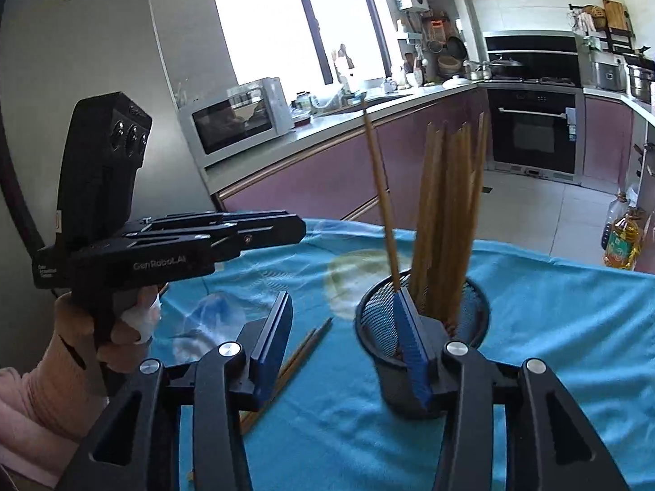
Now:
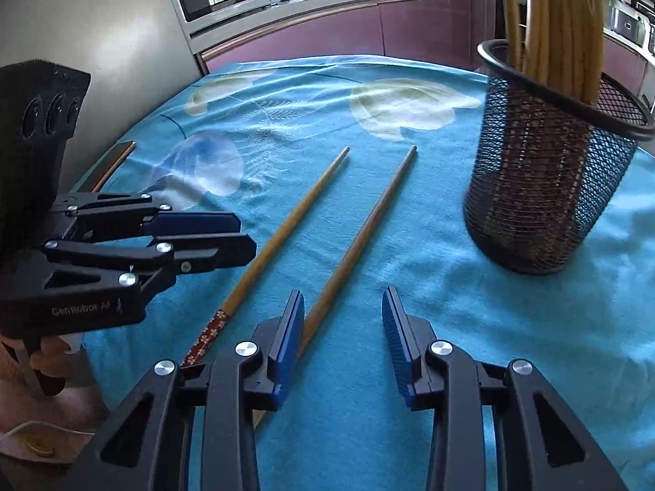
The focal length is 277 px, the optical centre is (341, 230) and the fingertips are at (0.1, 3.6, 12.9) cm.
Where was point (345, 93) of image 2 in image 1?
[323, 268]
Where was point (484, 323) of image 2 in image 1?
[380, 448]
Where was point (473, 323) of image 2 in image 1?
[371, 447]
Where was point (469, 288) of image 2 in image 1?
[372, 426]
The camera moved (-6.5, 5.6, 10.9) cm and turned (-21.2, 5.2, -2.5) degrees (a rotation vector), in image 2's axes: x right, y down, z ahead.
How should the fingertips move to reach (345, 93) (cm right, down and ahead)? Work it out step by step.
Match in image 1: (323, 268)
Lens distortion: too large to triangulate
Estimated depth ≈ 27.5 cm
Right of the camera ≈ 0.5 cm
Down from the camera ≈ -14.9 cm
From the fingertips = (right, down, depth) - fingertips = (0.5, -14.9, 27.5) - (0.1, 3.6, 12.9) = (0.4, -18.5, 14.6) cm
Between the fingers? no
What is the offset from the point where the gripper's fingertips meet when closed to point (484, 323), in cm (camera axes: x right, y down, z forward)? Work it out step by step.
Match in image 1: (380, 448)
Lens distortion: too large to triangulate
Estimated depth ≈ 11.4 cm
Right of the camera ≈ 6.8 cm
Down from the camera ≈ 4.4 cm
From the fingertips = (right, down, depth) - fingertips = (6.8, 4.4, 11.4) - (0.1, 3.6, 12.9) = (6.7, 0.8, -1.5) cm
Between the fingers? no
